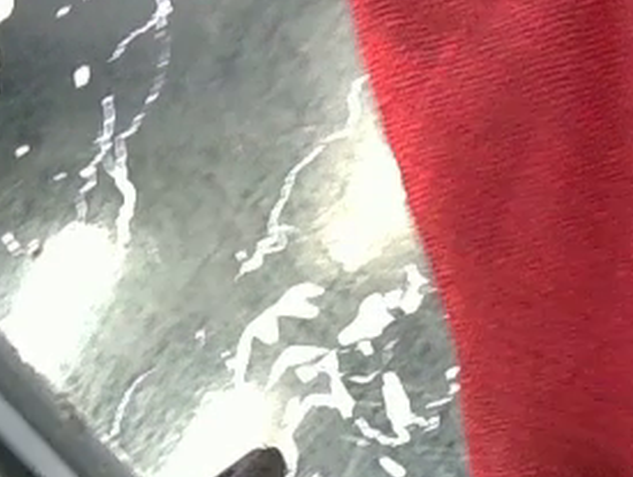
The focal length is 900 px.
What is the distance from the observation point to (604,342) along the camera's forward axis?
0.16 meters

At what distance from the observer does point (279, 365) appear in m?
0.22

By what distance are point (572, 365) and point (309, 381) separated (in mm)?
76

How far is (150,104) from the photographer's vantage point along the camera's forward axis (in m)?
0.23

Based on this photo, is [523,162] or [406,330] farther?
[406,330]

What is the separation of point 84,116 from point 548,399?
13.8 centimetres

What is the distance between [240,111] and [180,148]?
0.02m

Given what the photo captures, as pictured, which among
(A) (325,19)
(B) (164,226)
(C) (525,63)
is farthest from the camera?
(B) (164,226)

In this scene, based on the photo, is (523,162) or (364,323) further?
(364,323)

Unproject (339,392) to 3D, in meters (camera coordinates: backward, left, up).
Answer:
(-0.214, -0.006, -0.037)

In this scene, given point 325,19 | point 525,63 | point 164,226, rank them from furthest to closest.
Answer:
point 164,226 > point 325,19 > point 525,63

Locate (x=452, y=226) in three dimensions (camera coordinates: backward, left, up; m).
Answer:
(-0.167, -0.025, 0.002)

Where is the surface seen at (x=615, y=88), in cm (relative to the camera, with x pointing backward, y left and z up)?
(-15.5, -5.2, 2.6)

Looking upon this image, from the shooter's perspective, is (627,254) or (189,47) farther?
(189,47)

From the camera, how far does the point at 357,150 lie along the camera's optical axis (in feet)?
0.65

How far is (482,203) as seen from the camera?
0.538ft

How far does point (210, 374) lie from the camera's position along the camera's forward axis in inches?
9.20

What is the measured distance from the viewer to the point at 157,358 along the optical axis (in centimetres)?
24.2

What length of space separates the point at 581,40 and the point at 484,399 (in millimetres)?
67

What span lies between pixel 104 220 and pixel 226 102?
0.164 ft

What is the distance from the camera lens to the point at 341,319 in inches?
8.25

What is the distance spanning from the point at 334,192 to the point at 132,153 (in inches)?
2.24

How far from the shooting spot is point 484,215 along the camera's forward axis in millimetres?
164
